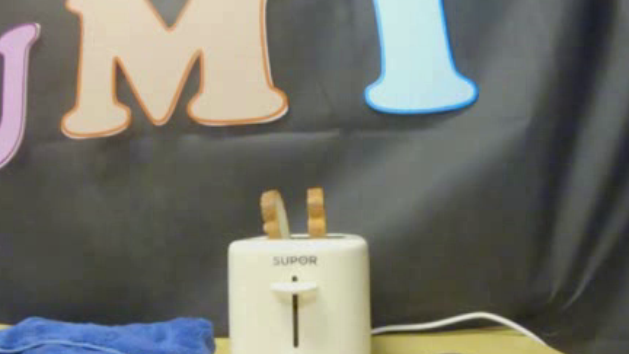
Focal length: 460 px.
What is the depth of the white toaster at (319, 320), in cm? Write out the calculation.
Real size ≈ 13.2 cm
Edges: (229, 320), (369, 320)
Size in the image = 369 - 229 = 140 px
Depth = focal length * real size / size in the image = 460 * 13.2 / 140 = 43.4 cm
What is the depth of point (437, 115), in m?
0.709
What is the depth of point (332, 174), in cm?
75.0
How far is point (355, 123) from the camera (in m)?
0.737
